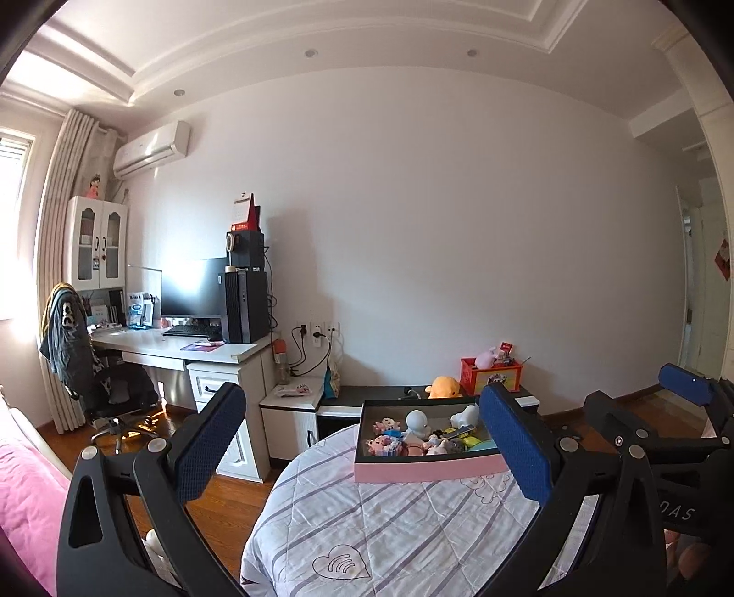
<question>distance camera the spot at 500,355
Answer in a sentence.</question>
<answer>Measured from the camera, the spot at 500,355 is 1.55 metres away.</answer>
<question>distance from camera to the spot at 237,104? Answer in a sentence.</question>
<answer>Measured from the camera, the spot at 237,104 is 1.62 metres away.</answer>
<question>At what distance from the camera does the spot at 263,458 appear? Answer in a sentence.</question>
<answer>Along the camera's viewing axis, the spot at 263,458 is 1.28 metres out.</answer>
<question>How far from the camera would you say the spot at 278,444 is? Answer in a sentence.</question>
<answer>The range from the camera to the spot at 278,444 is 1.34 metres.</answer>
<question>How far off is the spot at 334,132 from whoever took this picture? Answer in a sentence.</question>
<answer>The spot at 334,132 sits 1.60 metres from the camera.</answer>
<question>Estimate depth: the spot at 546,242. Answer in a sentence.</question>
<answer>The distance between the lens and the spot at 546,242 is 1.55 metres.</answer>
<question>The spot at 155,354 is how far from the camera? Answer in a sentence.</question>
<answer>In camera coordinates, the spot at 155,354 has a depth of 1.16 metres.</answer>
